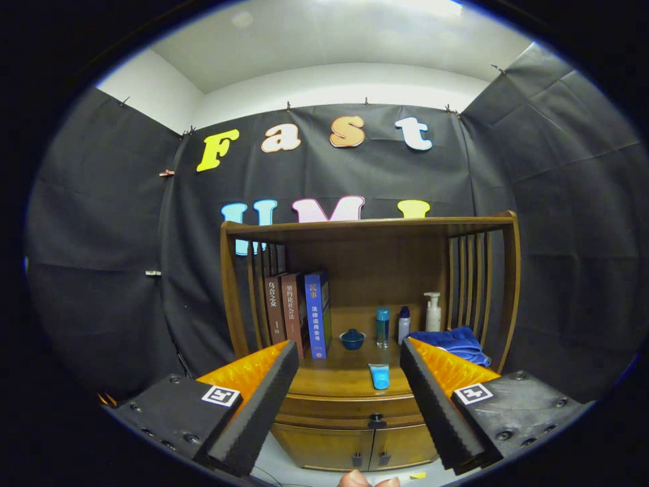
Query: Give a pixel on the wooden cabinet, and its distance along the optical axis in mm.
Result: (x=372, y=406), 311 millimeters
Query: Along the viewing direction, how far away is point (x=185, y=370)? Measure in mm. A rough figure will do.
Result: 969 millimeters
